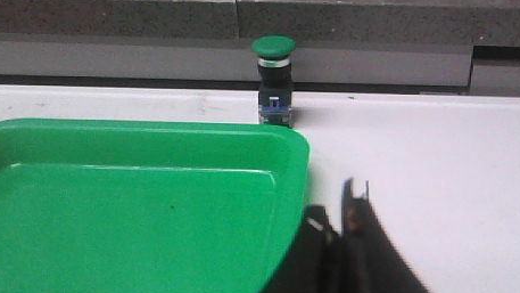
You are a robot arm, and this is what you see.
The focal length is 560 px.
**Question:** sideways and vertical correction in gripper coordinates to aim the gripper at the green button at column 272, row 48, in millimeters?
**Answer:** Left by 53 millimeters; down by 60 millimeters

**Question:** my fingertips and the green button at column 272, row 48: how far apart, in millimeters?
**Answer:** 366 millimeters

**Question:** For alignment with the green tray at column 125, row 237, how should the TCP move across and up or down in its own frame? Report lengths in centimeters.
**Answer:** Left by 13.7 centimeters; down by 14.7 centimeters

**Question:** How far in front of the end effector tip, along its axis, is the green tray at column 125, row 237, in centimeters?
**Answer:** 21.3 centimeters

